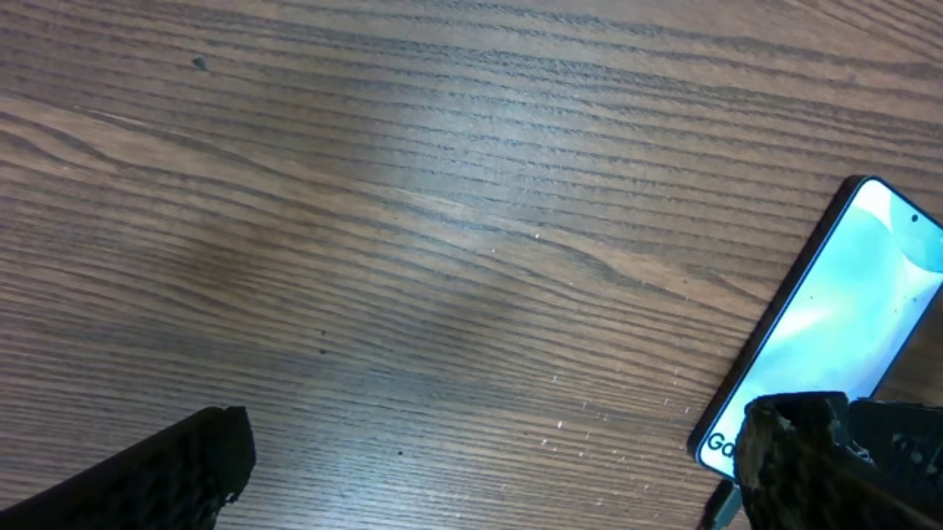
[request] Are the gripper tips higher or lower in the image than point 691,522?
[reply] higher
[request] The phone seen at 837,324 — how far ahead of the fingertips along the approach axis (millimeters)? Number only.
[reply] 123
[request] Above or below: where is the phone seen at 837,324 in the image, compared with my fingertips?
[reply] above
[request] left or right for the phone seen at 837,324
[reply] right
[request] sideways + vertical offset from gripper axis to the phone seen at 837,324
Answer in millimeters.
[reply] 176 right and 54 down
